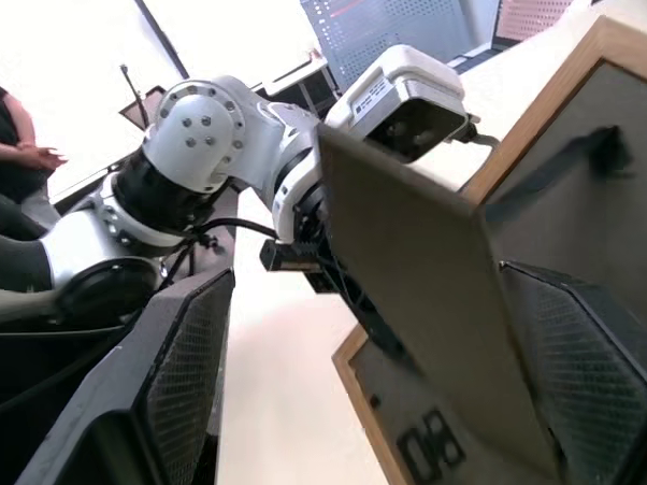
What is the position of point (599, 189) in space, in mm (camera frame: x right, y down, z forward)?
(87, -17, 132)

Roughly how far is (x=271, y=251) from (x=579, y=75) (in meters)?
0.146

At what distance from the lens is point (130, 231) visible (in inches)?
11.09

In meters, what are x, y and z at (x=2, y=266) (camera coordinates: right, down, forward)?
(-0.201, 0.015, 0.264)

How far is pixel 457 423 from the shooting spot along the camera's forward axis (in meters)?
0.155

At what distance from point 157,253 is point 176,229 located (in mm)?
25

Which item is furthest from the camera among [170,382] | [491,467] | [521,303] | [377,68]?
[377,68]

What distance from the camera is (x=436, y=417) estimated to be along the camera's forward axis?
0.165 m

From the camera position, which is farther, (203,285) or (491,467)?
(491,467)

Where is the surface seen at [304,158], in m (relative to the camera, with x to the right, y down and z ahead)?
(-0.011, -0.048, 0.241)

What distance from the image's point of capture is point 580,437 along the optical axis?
0.072 meters

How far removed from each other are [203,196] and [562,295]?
235 millimetres

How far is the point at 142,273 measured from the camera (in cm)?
29.6

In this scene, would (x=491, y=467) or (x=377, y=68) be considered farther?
(x=377, y=68)

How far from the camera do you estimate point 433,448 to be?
0.164 metres

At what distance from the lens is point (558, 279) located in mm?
83

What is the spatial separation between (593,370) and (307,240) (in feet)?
0.508

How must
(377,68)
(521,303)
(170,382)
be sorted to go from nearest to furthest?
(170,382), (521,303), (377,68)

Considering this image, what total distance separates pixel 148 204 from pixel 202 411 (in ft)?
0.735

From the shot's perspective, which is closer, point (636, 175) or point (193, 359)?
point (193, 359)

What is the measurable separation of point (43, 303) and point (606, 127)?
0.317 m

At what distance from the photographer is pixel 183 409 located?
68 mm

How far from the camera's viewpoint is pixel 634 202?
0.407 feet
